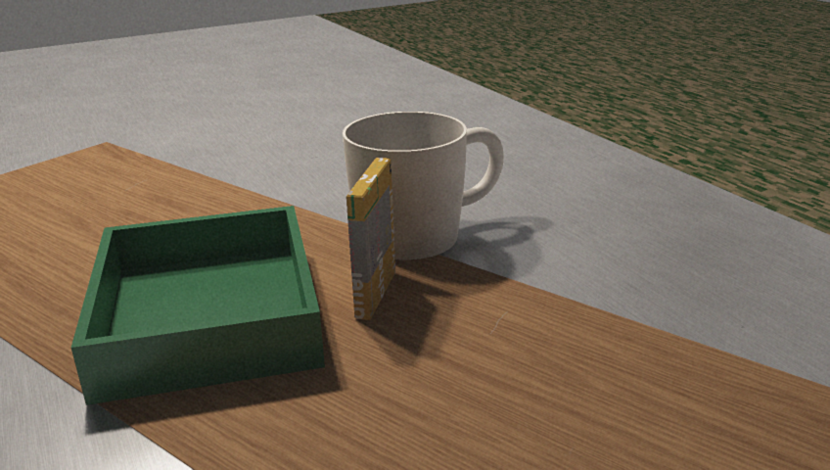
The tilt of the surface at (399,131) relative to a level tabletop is 88°.
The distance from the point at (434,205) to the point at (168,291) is 165 mm.
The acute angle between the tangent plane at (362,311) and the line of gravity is 0°.
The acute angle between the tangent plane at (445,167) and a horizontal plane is 88°.
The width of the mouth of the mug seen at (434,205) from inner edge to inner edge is 75 mm.
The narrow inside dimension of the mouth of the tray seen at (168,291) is 103 mm.
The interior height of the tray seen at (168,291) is 27 mm.
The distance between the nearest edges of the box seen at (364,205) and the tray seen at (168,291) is 22 mm.
